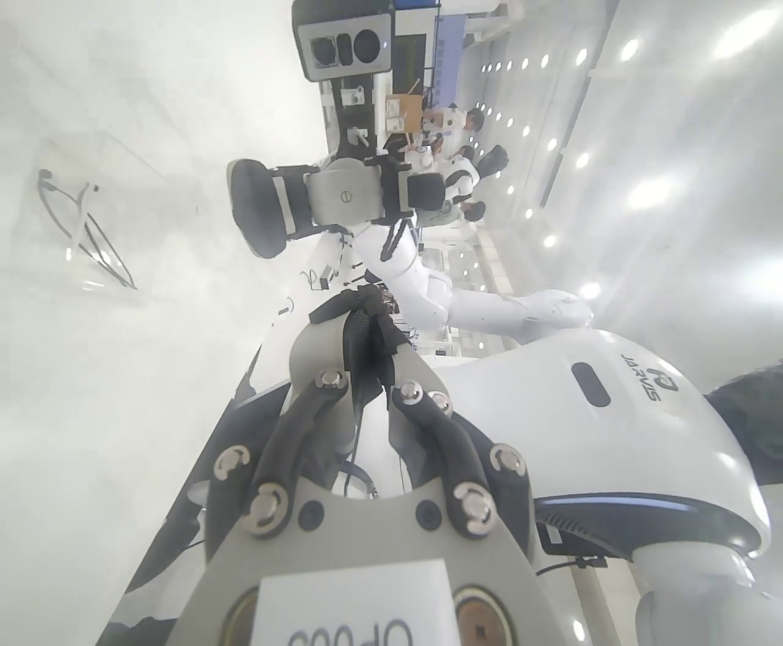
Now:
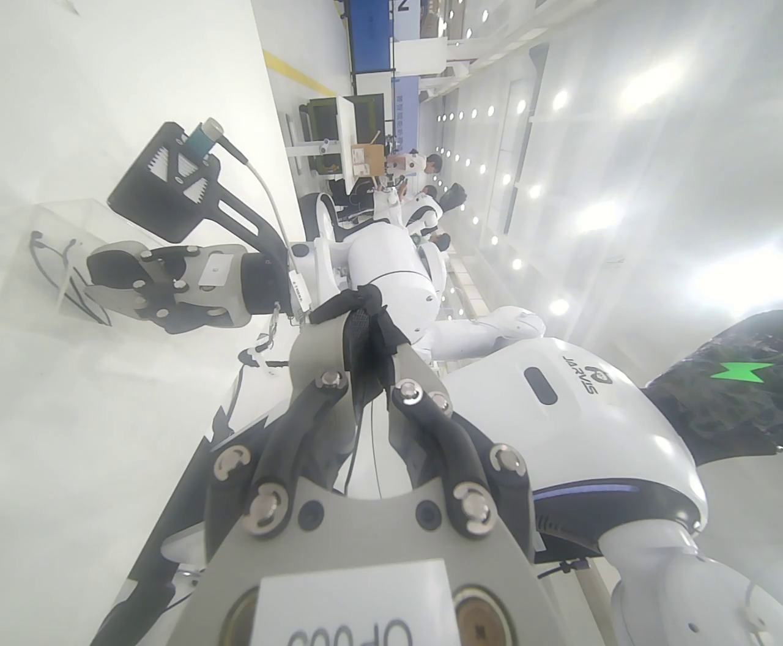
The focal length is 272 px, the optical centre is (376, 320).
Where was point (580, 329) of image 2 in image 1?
[608, 315]
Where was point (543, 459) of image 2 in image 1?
[585, 464]
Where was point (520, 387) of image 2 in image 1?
[566, 384]
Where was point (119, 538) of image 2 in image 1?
[146, 501]
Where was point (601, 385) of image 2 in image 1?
[664, 391]
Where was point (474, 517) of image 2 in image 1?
on the gripper
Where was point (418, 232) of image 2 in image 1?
[450, 199]
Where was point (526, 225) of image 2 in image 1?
[567, 199]
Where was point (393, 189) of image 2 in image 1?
[427, 149]
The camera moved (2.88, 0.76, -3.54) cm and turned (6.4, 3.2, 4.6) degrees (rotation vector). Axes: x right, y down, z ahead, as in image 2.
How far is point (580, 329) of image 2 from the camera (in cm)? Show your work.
Match in image 1: (608, 315)
Lens distortion: small
Without the rotation = (608, 315) rotated by (-6.4, -3.2, -4.6) degrees = (583, 328)
Disparity in x = 583 − 580 = 3 px, too small to triangulate
Depth ≈ 433.6 cm
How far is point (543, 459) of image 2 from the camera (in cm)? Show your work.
Match in image 1: (585, 464)
Lens distortion: small
Without the rotation = (585, 464) rotated by (-6.4, -3.2, -4.6) degrees = (586, 481)
Disparity in x = 586 − 543 = 43 px
Pixels from centre = 586 − 376 = 210 px
Depth = (focal length × move right − pixels from centre × move ahead) / disparity = (272 × 2.88 − 210 × (-3.54)) / 43 = (783.36 − (-743.4)) / 43 = 1526.76 / 43 = 35.5 cm
